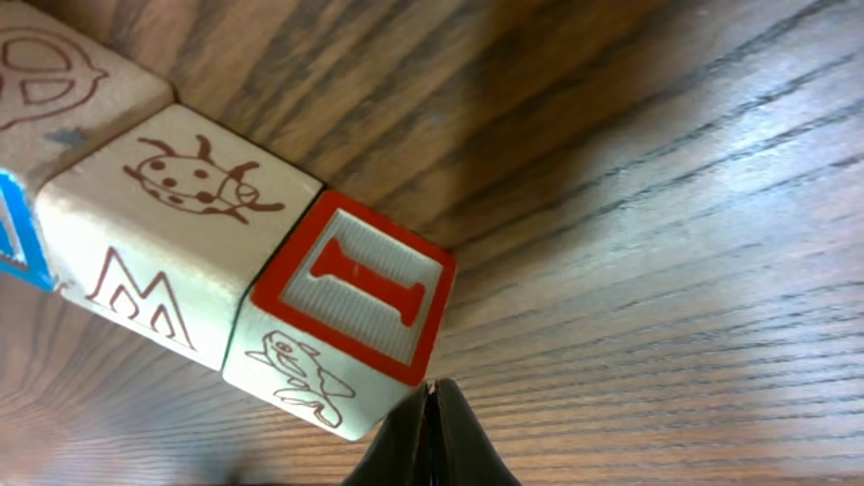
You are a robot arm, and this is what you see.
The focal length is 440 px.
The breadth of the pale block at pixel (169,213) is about 0.03 metres.
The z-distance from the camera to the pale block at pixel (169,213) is 0.07 metres.
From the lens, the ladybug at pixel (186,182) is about 0.07 metres away.
